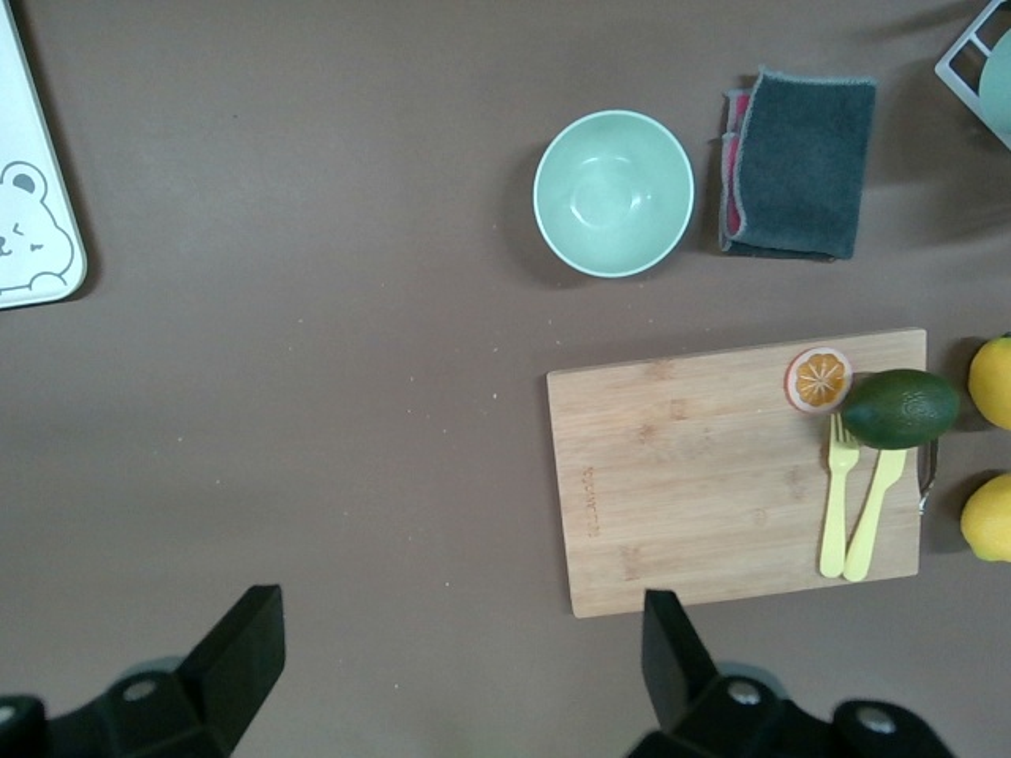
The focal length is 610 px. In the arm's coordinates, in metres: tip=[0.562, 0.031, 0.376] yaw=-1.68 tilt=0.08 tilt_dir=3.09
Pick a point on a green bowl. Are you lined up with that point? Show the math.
Green bowl: at (612, 182)
Spot straight below the gripper: (490, 366)
Gap right in the picture ~ 0.099 m
Gap up in the picture ~ 0.152 m
Picture right, in the arm's axes = (cos(yaw), sin(yaw)) = (cos(-1.68), sin(-1.68)) = (-0.109, -0.994)
Picture up, in the arm's axes = (-sin(yaw), cos(yaw)) = (0.994, -0.109)
Move = gap right * picture right + gap up * picture up = 0.099 * (-0.109, -0.994) + 0.152 * (0.994, -0.109) = (0.140, -0.115) m
Goal = tip + move = (0.562, 0.031) + (0.140, -0.115) = (0.702, -0.084) m
Length of the move = sqrt(0.140**2 + (-0.115)**2) = 0.181 m
Lined up (within 0.02 m)? 0.181 >= 0.02, so no
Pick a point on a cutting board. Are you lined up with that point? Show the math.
Cutting board: at (692, 472)
Spot straight below the gripper: (490, 366)
Gap right in the picture ~ 0.179 m
Gap up in the picture ~ -0.096 m
Picture right, in the arm's axes = (cos(yaw), sin(yaw)) = (cos(-1.68), sin(-1.68)) = (-0.109, -0.994)
Picture up, in the arm's axes = (-sin(yaw), cos(yaw)) = (0.994, -0.109)
Move = gap right * picture right + gap up * picture up = 0.179 * (-0.109, -0.994) + (-0.096) * (0.994, -0.109) = (-0.115, -0.167) m
Goal = tip + move = (0.562, 0.031) + (-0.115, -0.167) = (0.447, -0.136) m
Length of the move = sqrt((-0.115)**2 + (-0.167)**2) = 0.203 m
Lined up (within 0.02 m)? 0.203 >= 0.02, so no
